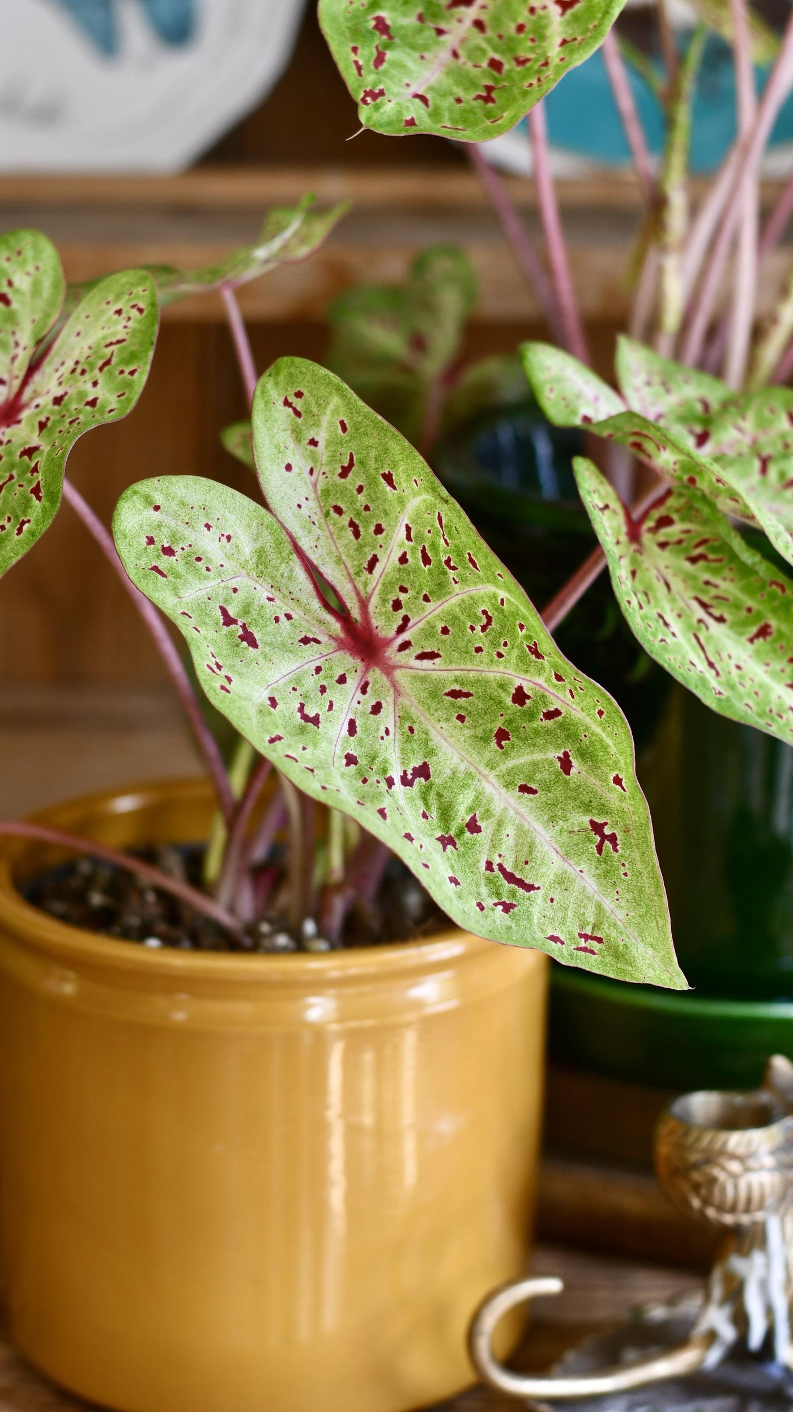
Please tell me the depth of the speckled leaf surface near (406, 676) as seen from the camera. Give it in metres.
0.475 metres
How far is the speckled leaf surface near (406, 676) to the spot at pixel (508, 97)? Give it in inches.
5.1 inches
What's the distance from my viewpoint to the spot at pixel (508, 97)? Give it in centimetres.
45.7 centimetres
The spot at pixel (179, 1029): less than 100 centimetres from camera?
Yes
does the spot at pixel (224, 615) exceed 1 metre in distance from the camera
No
